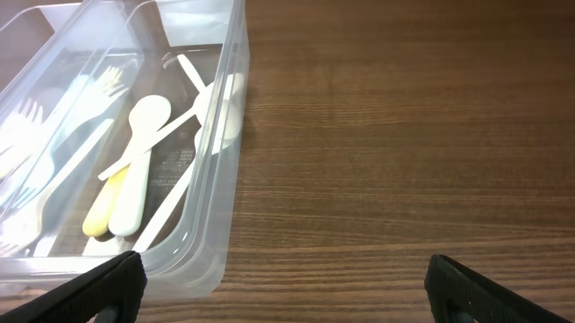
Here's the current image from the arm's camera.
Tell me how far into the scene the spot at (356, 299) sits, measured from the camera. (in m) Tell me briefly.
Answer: From the lens, the spot at (356, 299) is about 0.188 m away.
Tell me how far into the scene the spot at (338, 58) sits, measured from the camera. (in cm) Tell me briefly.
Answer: Seen from the camera, the spot at (338, 58) lies at a depth of 34.9 cm.
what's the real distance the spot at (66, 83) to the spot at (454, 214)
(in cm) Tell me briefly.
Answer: Measured in 3D, the distance from the spot at (66, 83) to the spot at (454, 214) is 43.0 cm.
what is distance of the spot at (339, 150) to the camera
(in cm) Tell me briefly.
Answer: From the viewpoint of this photo, the spot at (339, 150) is 26.4 cm away.
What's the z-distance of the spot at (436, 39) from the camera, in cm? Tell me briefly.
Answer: In camera coordinates, the spot at (436, 39) has a depth of 36.6 cm.
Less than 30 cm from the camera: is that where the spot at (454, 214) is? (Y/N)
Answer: Y
